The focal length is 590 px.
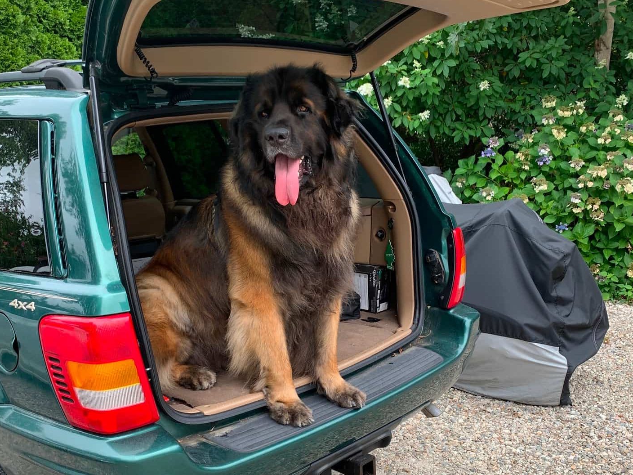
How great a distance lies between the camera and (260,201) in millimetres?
2471

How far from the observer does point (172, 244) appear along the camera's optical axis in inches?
112

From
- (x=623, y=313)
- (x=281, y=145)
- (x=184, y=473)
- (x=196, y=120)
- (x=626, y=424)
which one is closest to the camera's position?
(x=184, y=473)

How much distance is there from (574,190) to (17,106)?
16.4 feet

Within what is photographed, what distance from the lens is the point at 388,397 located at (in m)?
2.37

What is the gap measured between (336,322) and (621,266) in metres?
4.09

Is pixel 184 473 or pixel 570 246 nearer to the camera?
pixel 184 473

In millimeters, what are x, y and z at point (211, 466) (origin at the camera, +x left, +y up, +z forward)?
(321, -697, 1786)

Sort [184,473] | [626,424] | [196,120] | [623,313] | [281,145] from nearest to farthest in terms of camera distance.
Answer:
[184,473], [281,145], [196,120], [626,424], [623,313]

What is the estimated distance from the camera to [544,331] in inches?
142

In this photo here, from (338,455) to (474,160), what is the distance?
478 centimetres

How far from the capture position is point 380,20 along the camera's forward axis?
271 cm

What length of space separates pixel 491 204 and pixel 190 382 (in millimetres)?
2447

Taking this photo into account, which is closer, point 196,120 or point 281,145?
point 281,145

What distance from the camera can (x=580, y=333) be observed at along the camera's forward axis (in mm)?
3742

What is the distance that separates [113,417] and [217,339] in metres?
1.02

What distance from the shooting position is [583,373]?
14.1 ft

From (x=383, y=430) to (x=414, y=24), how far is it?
71.6 inches

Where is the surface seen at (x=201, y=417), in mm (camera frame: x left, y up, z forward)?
(391, -612, 1995)

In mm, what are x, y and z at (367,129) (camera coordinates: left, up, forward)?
(-287, 603, 3282)

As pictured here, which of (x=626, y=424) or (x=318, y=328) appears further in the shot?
(x=626, y=424)

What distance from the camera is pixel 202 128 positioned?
433cm

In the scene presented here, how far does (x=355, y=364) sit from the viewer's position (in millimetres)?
2619
